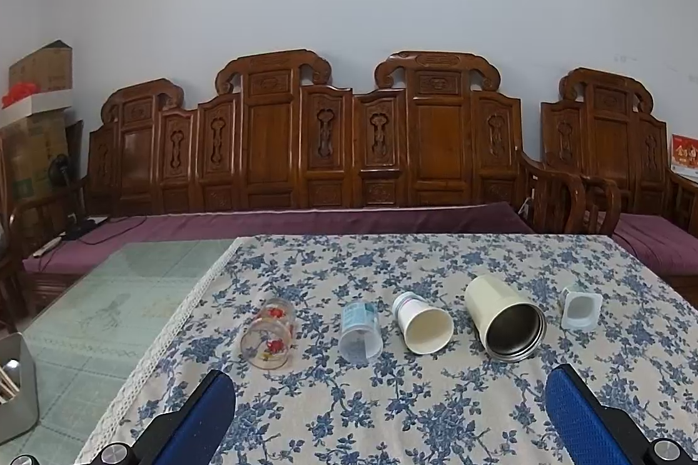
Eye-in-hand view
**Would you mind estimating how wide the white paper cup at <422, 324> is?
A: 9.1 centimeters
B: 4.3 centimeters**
A: 9.1 centimeters

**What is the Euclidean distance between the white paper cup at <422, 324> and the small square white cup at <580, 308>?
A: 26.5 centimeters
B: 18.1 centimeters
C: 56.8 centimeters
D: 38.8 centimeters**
A: 26.5 centimeters

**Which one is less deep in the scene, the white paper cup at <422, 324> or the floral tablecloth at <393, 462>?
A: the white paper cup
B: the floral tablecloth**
B: the floral tablecloth

